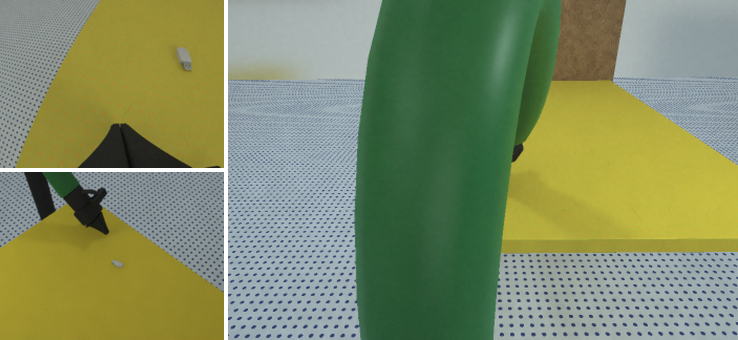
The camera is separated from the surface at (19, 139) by 815 mm.
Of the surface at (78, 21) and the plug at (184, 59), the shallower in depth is the plug at (184, 59).
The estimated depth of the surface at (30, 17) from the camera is 1470 mm.
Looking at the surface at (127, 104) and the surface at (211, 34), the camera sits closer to the surface at (127, 104).
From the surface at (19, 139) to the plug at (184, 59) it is 1049 mm.
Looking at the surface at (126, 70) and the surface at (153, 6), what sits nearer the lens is the surface at (126, 70).
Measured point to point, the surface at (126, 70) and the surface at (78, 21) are 1463 mm apart.
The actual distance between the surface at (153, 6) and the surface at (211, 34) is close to 127 mm.
